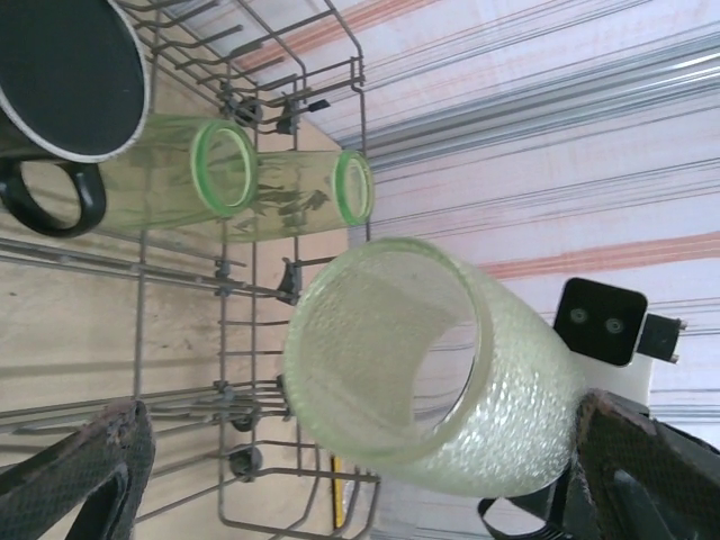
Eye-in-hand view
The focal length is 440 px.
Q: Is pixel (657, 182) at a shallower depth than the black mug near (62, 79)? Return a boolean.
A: false
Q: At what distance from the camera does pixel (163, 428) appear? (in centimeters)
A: Around 37.0 cm.
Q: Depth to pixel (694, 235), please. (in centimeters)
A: Around 60.7 cm.
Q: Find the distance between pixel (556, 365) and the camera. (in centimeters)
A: 13.1 cm from the camera.
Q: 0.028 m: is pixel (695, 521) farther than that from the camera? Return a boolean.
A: true
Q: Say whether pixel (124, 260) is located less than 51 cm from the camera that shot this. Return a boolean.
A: true
